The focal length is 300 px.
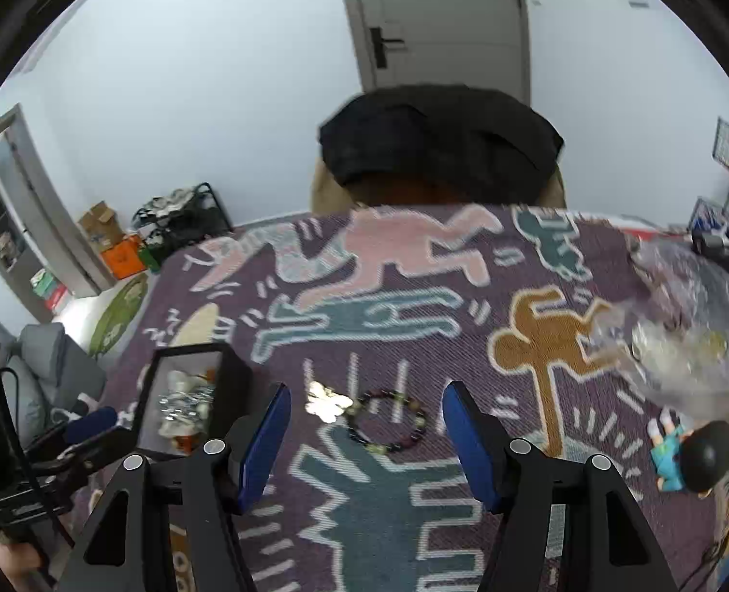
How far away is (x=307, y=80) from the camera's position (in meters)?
1.19

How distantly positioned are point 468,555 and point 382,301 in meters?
0.27

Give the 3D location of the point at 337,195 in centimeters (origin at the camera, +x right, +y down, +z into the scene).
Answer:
(-5.2, -19.3, 55.1)

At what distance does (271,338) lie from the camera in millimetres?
321

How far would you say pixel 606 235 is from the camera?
1.071 feet

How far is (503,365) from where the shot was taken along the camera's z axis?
0.824 feet

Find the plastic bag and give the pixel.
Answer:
[691, 327]

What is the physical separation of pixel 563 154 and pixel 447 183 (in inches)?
39.24

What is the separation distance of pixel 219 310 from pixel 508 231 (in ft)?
1.31

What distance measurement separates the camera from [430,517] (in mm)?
174

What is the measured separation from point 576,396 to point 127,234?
273.1 centimetres

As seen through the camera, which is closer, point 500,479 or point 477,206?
point 500,479

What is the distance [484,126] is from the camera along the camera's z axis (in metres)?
0.45

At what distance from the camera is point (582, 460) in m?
0.17

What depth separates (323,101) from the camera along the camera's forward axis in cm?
128.1

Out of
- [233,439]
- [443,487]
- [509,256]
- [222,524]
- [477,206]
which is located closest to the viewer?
[222,524]

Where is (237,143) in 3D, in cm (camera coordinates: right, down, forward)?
(-71.7, -87.3, 142.5)

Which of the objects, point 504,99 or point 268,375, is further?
point 504,99
